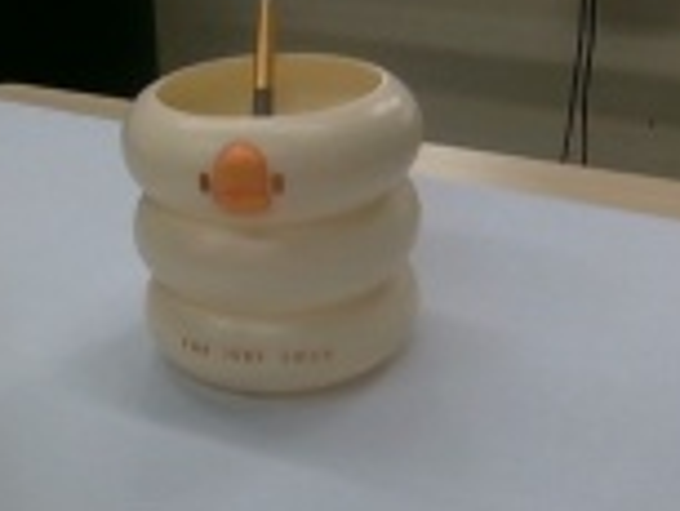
> Please report the distance between the lens and the small orange knob @ (233, 179). Measure in centimetres.
29.5 cm
> am i right that the spot at (393, 24) is further from camera than the spot at (108, 459)
(Y/N)
Y
> what's the real distance the spot at (51, 295) to the small orange knob @ (233, 179)
Measure in centimetres.
15.8 cm
> Could you check if the spot at (433, 335) is closer to the camera than 20 cm? (Y/N)
N
> What's the depth to the spot at (513, 233)? Measure in centimetres.
45.7 cm
> Which is nearer to us in this shot, the spot at (60, 188) or the spot at (51, 295)?
the spot at (51, 295)
> need distance the spot at (433, 335) to the spot at (286, 402)
Measure in centimetres.
7.0 cm
